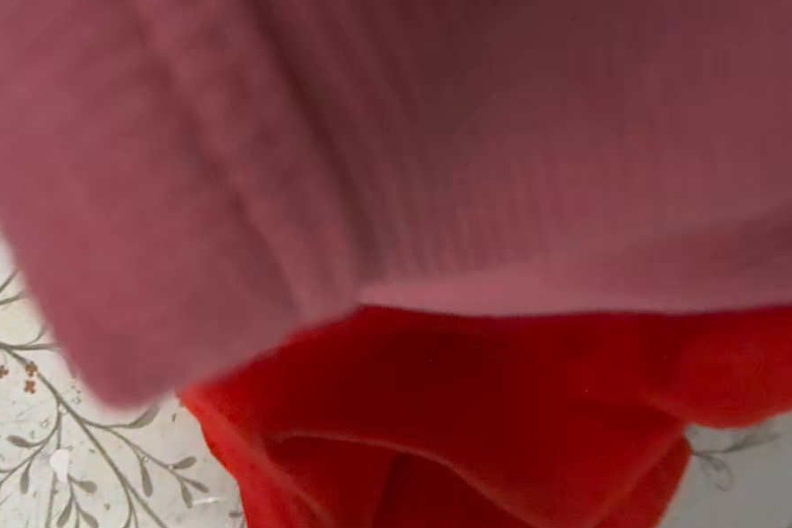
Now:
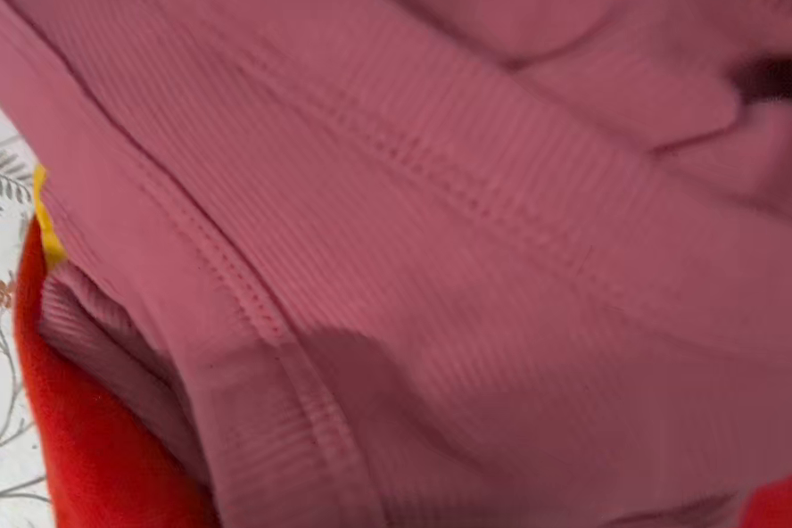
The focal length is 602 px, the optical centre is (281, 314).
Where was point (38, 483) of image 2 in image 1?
out of view
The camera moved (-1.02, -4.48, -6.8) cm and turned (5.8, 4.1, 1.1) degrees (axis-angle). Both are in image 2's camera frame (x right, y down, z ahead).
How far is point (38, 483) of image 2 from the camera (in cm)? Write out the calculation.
Same point in image 1: out of view, so can't triangulate
Depth by eye ≈ 24.9 cm
